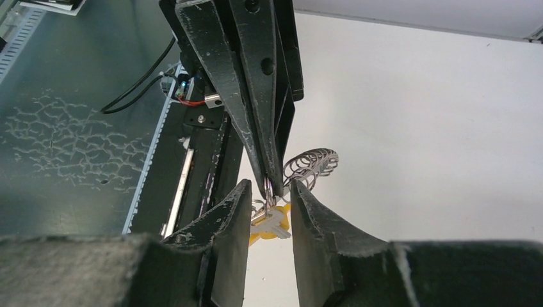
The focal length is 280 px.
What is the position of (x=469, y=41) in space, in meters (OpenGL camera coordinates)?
(0.463, 0.266, -0.644)

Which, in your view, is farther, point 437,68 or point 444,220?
point 437,68

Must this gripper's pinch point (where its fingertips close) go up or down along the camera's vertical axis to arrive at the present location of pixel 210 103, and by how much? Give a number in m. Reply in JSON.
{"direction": "up", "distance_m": 0.060}

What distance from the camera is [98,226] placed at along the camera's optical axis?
0.447 m

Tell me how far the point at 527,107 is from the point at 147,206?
0.778 m

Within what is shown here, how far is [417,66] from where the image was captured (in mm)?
608

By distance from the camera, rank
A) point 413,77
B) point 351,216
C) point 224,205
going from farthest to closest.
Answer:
point 413,77 > point 351,216 > point 224,205

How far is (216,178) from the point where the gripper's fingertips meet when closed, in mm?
358

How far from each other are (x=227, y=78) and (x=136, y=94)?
18.22 inches

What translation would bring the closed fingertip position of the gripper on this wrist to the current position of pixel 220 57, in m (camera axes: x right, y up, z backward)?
(-0.028, 0.072, -0.007)

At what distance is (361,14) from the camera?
2.324 ft

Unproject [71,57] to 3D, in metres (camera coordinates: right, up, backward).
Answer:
(-0.431, 0.205, -0.579)

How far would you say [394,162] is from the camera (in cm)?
51.4

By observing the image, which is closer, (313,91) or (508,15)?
(313,91)

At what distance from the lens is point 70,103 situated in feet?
1.752

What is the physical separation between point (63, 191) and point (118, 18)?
16.06 inches

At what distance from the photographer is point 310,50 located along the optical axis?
0.614m

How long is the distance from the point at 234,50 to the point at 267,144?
58 mm

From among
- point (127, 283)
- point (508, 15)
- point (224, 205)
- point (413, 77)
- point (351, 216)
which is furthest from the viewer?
point (508, 15)

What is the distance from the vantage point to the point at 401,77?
0.594 meters

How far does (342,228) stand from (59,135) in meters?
0.600

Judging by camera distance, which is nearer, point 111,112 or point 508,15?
point 111,112

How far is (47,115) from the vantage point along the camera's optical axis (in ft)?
1.717

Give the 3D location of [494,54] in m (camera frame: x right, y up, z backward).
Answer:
(0.510, 0.231, -0.630)

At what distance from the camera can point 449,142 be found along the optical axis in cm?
53.6

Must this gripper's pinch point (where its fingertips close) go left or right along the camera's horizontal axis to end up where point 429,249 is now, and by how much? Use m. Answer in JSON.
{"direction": "right", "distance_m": 0.021}

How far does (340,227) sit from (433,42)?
71.4cm
